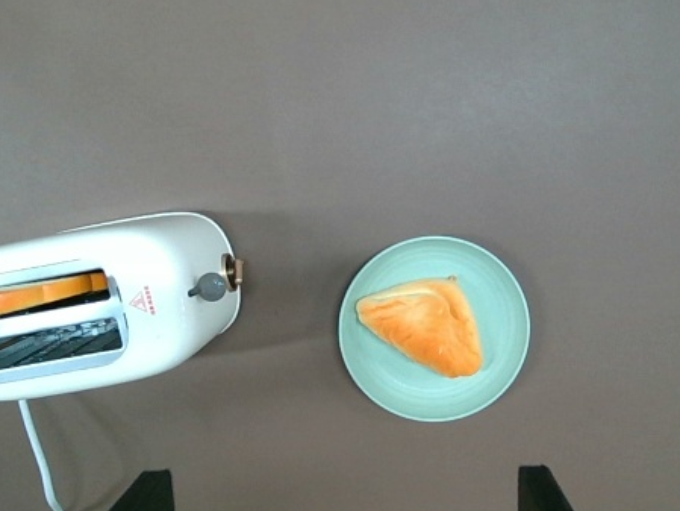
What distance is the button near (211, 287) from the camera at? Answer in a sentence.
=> The button near (211, 287) has a depth from the camera of 0.490 m.
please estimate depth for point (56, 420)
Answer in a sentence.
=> The camera sees point (56, 420) at a depth of 0.681 m.
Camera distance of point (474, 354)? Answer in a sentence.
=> Relative to the camera, point (474, 354) sits at a depth of 0.597 m.
